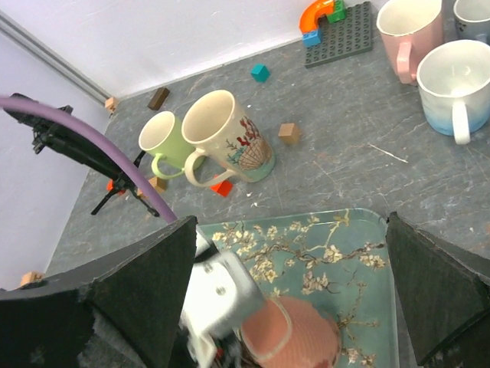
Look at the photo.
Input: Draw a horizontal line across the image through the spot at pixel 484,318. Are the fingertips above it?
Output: yes
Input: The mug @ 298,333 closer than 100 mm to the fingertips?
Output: no
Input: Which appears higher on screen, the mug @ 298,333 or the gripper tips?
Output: the gripper tips
